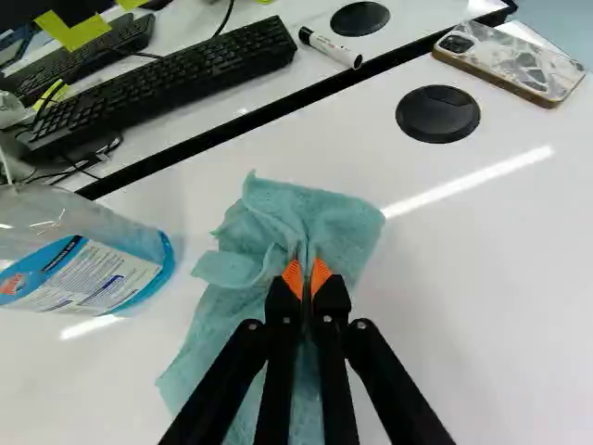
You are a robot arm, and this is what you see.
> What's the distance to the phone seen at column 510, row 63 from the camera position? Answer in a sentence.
The range from the camera to the phone seen at column 510, row 63 is 0.250 metres.
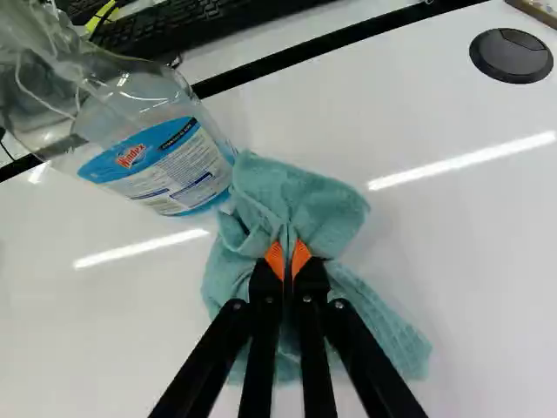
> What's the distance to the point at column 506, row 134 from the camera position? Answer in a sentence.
The range from the camera to the point at column 506, row 134 is 0.206 metres.
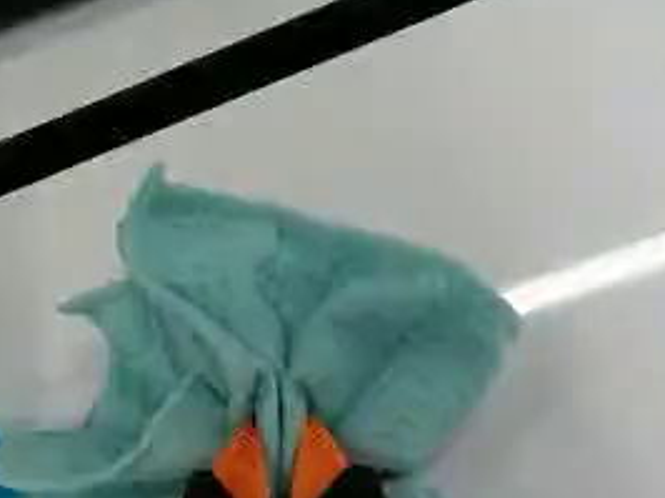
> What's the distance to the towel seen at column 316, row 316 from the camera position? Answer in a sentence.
The range from the camera to the towel seen at column 316, row 316 is 0.167 metres.
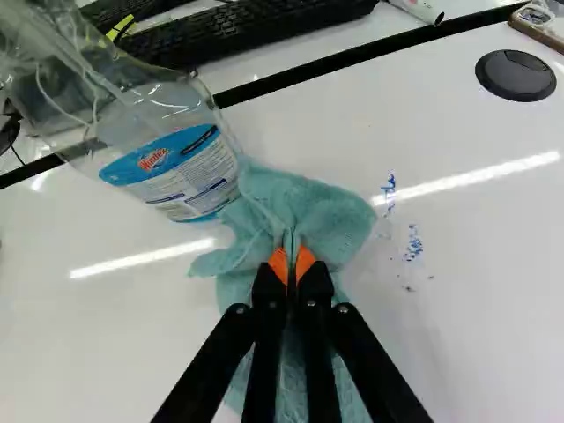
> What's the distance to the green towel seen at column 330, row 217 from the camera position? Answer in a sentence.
The range from the camera to the green towel seen at column 330, row 217 is 0.163 metres.
